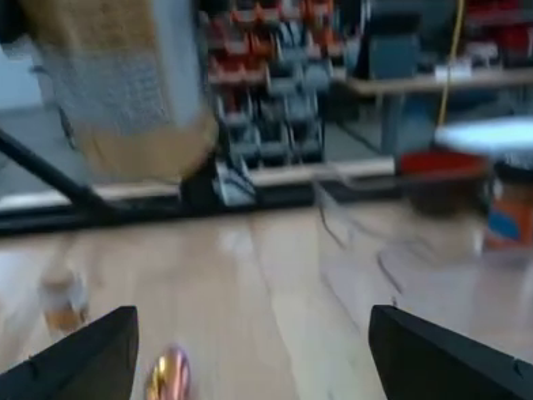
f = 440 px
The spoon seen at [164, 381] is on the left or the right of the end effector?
Left.
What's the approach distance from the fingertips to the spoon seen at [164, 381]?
6.9 inches.
